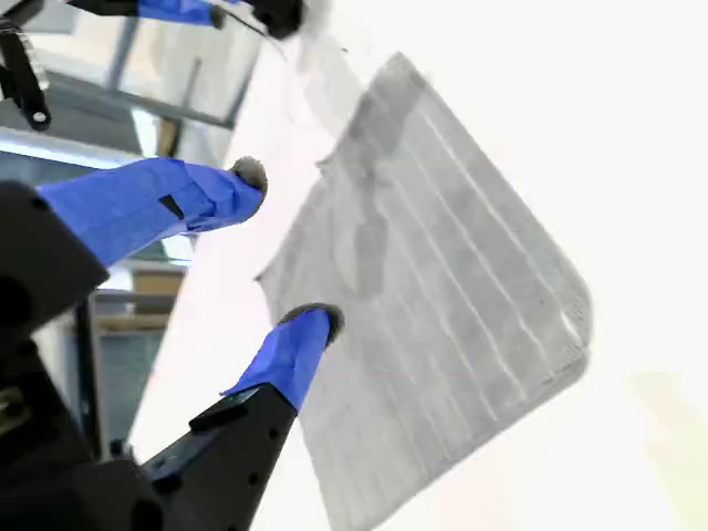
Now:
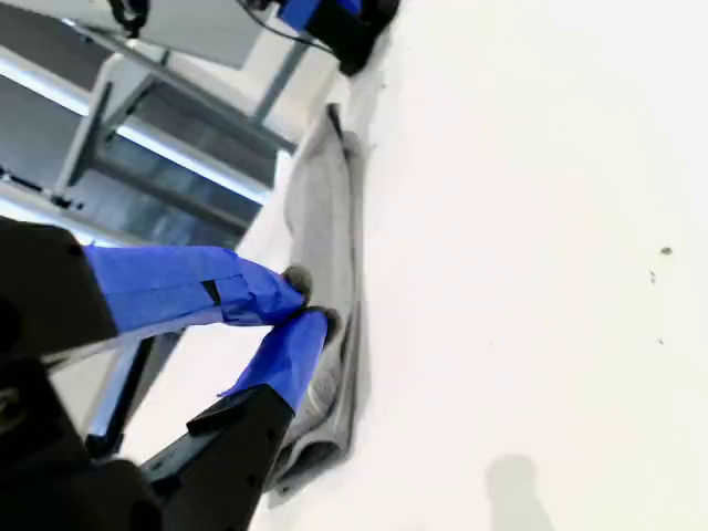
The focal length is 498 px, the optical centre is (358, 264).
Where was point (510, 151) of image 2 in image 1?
[558, 108]
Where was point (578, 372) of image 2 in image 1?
out of view
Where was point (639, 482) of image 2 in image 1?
out of view
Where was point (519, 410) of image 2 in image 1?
[666, 321]
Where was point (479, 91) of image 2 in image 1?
[490, 49]
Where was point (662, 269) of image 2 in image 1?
out of view
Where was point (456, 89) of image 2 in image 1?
[457, 47]
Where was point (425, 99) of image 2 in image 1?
[418, 58]
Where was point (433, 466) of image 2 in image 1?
[596, 377]
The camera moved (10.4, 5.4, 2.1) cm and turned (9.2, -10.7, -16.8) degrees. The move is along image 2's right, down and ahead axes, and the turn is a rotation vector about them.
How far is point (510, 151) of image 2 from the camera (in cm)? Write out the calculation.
Match in image 1: (558, 108)
Lens distortion: small
Without the rotation = (558, 108) rotated by (-9.2, 10.7, 16.8) degrees = (696, 262)
Parallax in x = 696 − 510 = 186 px
Pixels from centre = 696 − 358 = 338 px
Depth = (focal length × move right − pixels from centre × move ahead) / parallax = (498 × 10.4 − 338 × 2.1) / 186 = (5179.2 − 709.8) / 186 = 4469.4 / 186 = 24.0 cm
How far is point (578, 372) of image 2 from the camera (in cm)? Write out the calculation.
Match in image 1: out of view, so can't triangulate
Depth by eye ≈ 15.3 cm
